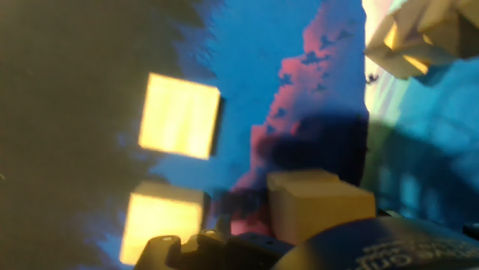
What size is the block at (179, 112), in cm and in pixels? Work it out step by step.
Actual size ≈ 6.2 cm
Opposite edges: (172, 153), (186, 81)
Apparent size = √((186 - 172)² + (153 - 81)²) = 73 px
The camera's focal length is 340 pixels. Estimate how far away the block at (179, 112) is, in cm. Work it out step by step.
Depth = focal length · actual size / apparent size = 340 · 6.2 / 73 = 28.9 cm
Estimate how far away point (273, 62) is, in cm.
35.5
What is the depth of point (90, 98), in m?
0.335
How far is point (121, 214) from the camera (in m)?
0.342
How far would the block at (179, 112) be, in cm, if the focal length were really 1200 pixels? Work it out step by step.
Depth = focal length · actual size / apparent size = 1200 · 6.2 / 73 = 101.9 cm
